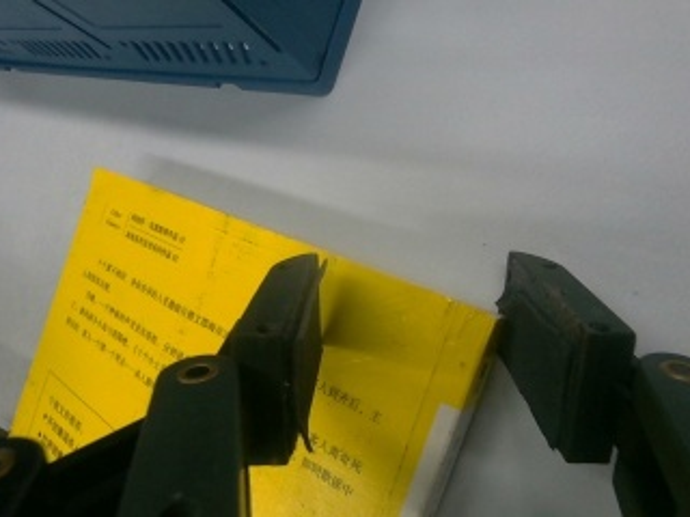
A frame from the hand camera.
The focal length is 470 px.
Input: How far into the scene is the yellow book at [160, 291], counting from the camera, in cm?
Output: roughly 13.8 centimetres
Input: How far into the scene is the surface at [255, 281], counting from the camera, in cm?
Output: roughly 11.7 centimetres
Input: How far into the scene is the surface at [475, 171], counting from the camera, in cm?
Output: roughly 11.8 centimetres
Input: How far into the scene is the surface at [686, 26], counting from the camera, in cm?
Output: roughly 9.8 centimetres
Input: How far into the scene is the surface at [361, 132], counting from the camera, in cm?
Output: roughly 13.8 centimetres
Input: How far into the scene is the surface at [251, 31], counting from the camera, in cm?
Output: roughly 12.0 centimetres
